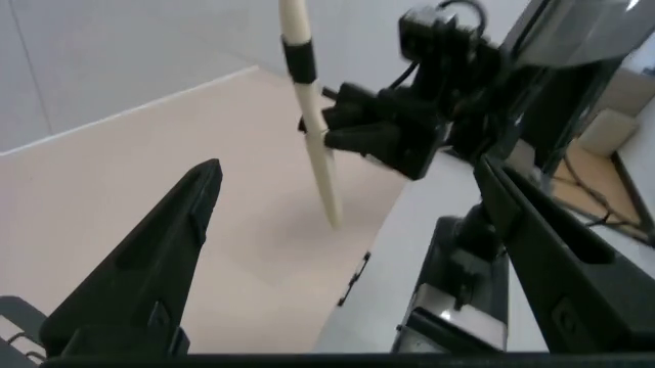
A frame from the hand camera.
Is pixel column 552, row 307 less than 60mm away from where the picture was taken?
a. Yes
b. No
b. No
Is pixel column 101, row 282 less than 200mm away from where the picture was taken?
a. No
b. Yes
b. Yes
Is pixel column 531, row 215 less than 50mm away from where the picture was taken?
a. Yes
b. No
b. No
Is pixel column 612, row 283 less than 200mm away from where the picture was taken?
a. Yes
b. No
a. Yes
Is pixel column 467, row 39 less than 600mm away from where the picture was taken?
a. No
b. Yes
b. Yes
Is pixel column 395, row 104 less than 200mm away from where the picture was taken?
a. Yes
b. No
b. No
